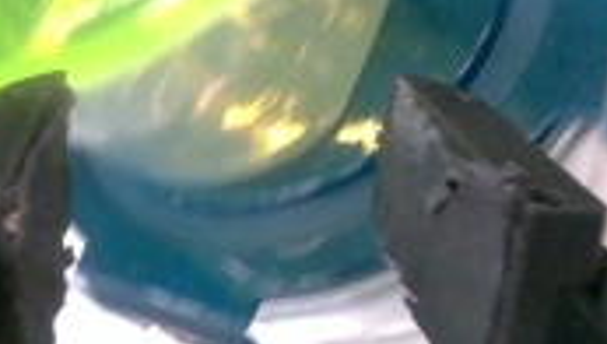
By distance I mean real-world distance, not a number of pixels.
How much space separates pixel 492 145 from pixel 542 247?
13mm

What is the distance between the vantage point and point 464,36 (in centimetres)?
17.0

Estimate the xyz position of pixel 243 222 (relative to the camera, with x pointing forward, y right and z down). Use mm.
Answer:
(173, -14, 11)

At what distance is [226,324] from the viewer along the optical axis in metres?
0.166

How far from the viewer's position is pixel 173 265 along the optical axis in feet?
0.574

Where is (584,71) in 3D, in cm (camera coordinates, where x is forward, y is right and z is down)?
(15.5, 5.1, -1.9)

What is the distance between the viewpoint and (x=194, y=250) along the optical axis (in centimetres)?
17.5

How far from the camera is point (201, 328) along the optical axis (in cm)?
16.8

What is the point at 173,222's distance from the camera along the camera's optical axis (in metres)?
0.179

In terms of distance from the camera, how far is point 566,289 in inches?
3.04

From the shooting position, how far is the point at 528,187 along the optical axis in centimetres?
7.6

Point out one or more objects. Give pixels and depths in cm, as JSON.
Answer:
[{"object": "teal lid", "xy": [461, 12], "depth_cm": 17.4}]
